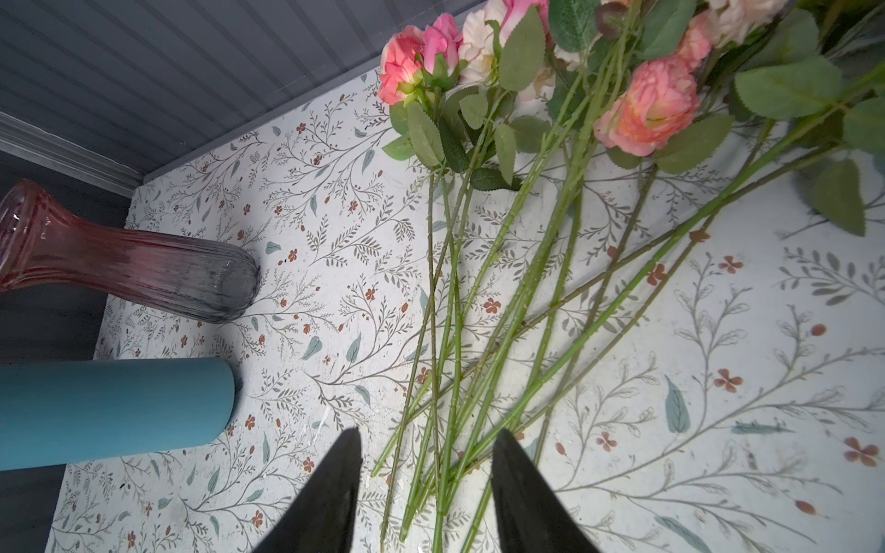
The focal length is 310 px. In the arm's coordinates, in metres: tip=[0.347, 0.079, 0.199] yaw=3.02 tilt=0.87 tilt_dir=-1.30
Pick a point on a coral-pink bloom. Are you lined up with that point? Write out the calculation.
Coral-pink bloom: pixel (444, 39)
Spot straight below the gripper: (522, 409)
Error right in the picture ≈ -0.042 m
Error up in the picture ≈ 0.337 m
Picture right, in the arm's axes = (cos(yaw), sin(yaw)) = (cos(3.02), sin(3.02)) = (-0.993, 0.121)
Picture up, in the arm's axes = (-sin(yaw), cos(yaw)) = (-0.121, -0.993)
Move = error right × picture right + error up × picture up = -0.042 × (-0.993, 0.121) + 0.337 × (-0.121, -0.993) = (0.001, -0.340) m
New position = tip + move = (0.347, 0.079) + (0.001, -0.340) = (0.348, -0.261) m
Length of the move = √(0.001² + (-0.340)²) = 0.340 m
Lined up (within 0.02 m)? 0.340 ≥ 0.02, so no
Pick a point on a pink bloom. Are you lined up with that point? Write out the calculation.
Pink bloom: pixel (652, 110)
Spot straight below the gripper: (522, 409)
Error right in the picture ≈ 0.116 m
Error up in the picture ≈ 0.191 m
Picture right, in the arm's axes = (cos(yaw), sin(yaw)) = (cos(3.02), sin(3.02)) = (-0.993, 0.121)
Picture up, in the arm's axes = (-sin(yaw), cos(yaw)) = (-0.121, -0.993)
Move = error right × picture right + error up × picture up = 0.116 × (-0.993, 0.121) + 0.191 × (-0.121, -0.993) = (-0.138, -0.176) m
New position = tip + move = (0.347, 0.079) + (-0.138, -0.176) = (0.209, -0.097) m
Length of the move = √((-0.138)² + (-0.176)²) = 0.224 m
Lined up (within 0.02 m)? 0.224 ≥ 0.02, so no
